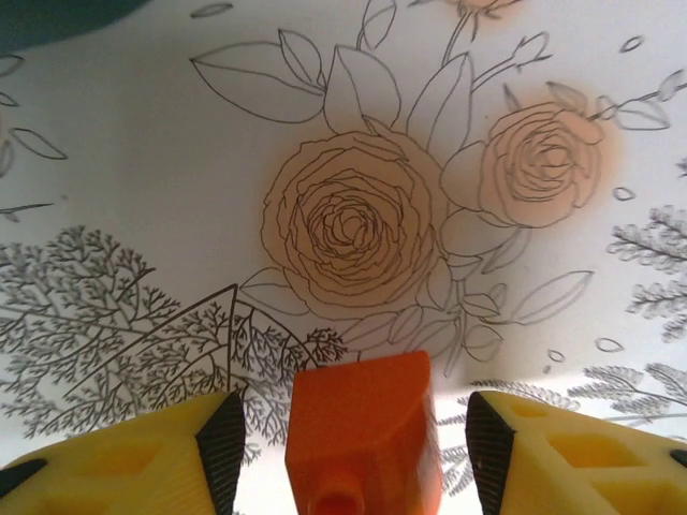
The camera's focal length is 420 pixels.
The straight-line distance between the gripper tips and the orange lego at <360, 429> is 0.02 m.
